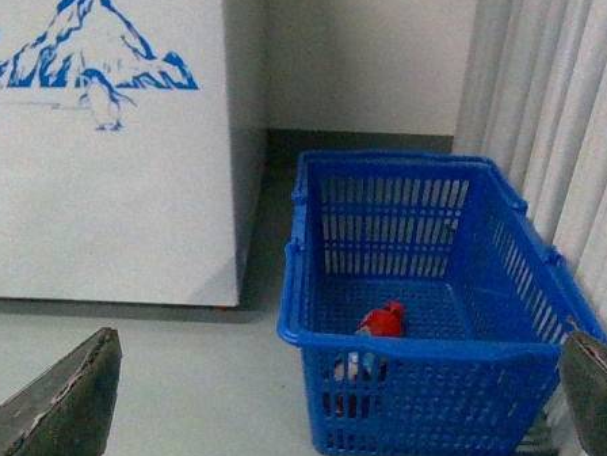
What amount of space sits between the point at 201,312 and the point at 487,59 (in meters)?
0.664

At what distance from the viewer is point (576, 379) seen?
9.6 cm

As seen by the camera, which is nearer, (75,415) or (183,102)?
(75,415)

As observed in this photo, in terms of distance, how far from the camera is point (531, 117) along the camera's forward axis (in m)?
0.779

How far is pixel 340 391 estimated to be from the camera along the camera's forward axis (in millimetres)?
644

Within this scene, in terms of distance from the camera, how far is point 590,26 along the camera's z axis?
23.01 inches

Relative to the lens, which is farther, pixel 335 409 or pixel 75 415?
pixel 335 409

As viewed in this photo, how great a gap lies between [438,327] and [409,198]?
8.66 inches

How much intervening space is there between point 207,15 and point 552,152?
18.13 inches

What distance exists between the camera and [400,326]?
857 millimetres

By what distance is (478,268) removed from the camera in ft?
2.903

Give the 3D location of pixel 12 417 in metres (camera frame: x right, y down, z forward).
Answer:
(-0.041, 0.026, 0.074)

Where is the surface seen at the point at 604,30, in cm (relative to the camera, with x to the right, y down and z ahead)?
(31.3, -20.5, 56.4)

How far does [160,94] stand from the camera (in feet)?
2.261

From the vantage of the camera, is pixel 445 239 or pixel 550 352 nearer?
pixel 550 352

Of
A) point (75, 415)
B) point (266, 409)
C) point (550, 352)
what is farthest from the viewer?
point (266, 409)

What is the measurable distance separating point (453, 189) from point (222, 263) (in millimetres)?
400

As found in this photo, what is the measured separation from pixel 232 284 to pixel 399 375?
0.344 m

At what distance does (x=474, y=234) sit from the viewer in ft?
2.967

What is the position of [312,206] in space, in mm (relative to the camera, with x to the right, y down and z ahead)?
(15, -36, 921)

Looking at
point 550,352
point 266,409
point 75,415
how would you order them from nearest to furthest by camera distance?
point 75,415 < point 550,352 < point 266,409

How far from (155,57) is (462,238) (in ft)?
1.892

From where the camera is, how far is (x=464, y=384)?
616 millimetres
